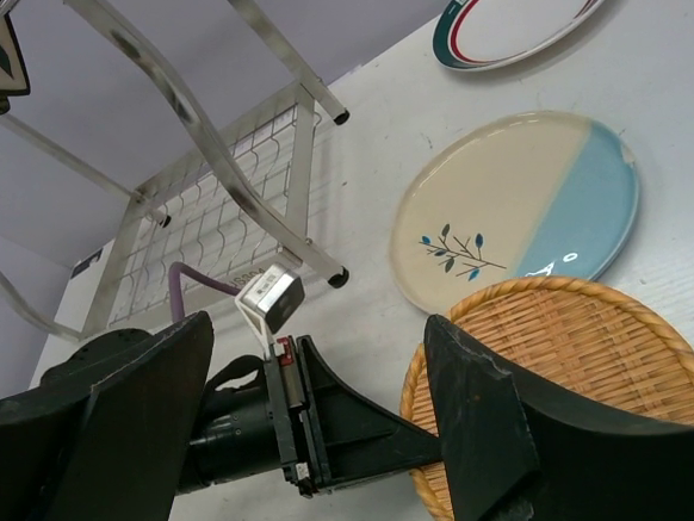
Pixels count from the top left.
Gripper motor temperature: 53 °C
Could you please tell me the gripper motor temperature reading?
53 °C

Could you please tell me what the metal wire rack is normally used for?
It is normally used for holding or storing things.

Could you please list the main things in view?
Plates, woven basket, metal rack, robot grippers

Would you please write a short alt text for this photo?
Robot gripper near tableware on a white surface

I'd like the distance from the camera to point 137,475. Report lengths in centimeters. Round it. Write numbers in words.
Nine centimetres

Give me the range from the camera to the loose woven plate at 587,351. Report lengths in centimeters. Round it. Write numbers in words.
Twenty-nine centimetres

What distance is point 54,399 from the camera at? Report lengths in centimeters. Round it. Write numbers in words.
Eight centimetres

